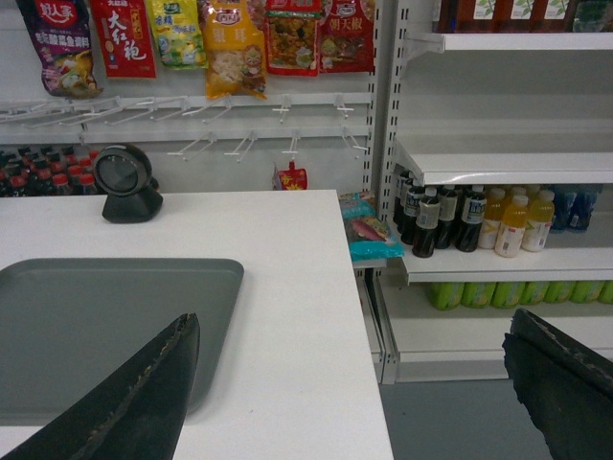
At which pixel can you see the tray, and how far away, in centimetres? 97,327, 44.6 centimetres
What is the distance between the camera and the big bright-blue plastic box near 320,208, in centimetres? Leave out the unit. can't see any big bright-blue plastic box
